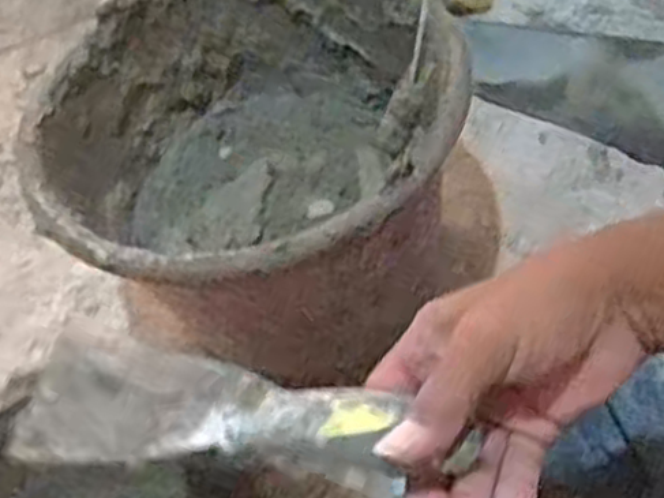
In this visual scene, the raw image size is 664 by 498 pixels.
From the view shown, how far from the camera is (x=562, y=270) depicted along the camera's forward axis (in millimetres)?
383

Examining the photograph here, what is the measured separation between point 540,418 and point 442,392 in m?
0.058

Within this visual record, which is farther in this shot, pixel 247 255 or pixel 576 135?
pixel 576 135

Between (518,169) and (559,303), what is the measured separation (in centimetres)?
46.1

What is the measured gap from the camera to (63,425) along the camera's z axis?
43.1 cm

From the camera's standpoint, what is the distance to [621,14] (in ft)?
3.042

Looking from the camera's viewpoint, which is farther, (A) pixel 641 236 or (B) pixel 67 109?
(B) pixel 67 109

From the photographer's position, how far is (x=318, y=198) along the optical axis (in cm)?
70.3

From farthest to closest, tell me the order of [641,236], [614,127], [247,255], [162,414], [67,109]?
1. [614,127]
2. [67,109]
3. [247,255]
4. [162,414]
5. [641,236]

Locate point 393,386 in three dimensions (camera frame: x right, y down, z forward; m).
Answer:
(0.026, 0.059, 0.409)

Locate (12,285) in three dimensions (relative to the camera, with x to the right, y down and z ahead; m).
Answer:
(-0.251, 0.032, 0.824)

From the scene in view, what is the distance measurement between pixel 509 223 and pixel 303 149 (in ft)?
0.617

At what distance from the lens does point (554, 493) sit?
24.47 inches

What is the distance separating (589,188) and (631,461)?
278 mm

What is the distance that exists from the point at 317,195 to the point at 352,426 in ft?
1.098

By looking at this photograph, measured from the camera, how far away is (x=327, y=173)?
28.03 inches

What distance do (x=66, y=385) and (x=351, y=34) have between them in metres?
0.378

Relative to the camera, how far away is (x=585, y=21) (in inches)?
36.06

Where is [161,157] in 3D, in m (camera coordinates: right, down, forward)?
(-0.124, -0.067, 0.760)

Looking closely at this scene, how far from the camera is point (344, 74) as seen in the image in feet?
2.500

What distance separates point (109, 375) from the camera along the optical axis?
17.32 inches

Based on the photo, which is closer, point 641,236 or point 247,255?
point 641,236

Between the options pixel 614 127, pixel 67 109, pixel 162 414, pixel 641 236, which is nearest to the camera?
pixel 641 236
